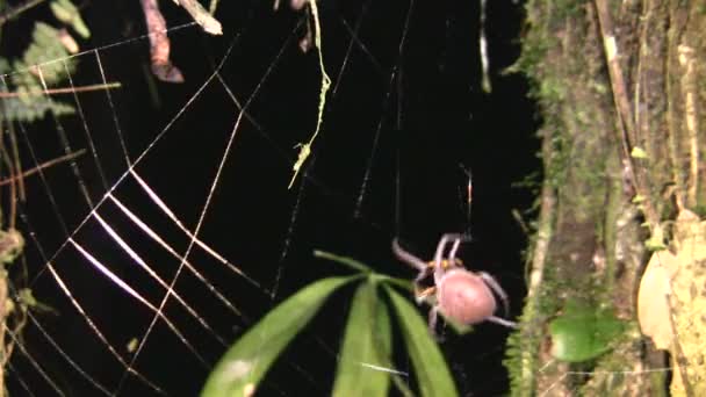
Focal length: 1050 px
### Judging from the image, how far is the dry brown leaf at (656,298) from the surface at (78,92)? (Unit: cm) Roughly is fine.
I get 17 centimeters.

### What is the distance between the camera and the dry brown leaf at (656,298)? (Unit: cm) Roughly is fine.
Approximately 27 centimeters.

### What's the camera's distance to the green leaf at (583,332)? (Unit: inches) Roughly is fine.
I'd estimate 11 inches.

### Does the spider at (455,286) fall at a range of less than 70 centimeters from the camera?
yes

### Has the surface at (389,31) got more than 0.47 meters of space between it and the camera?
no

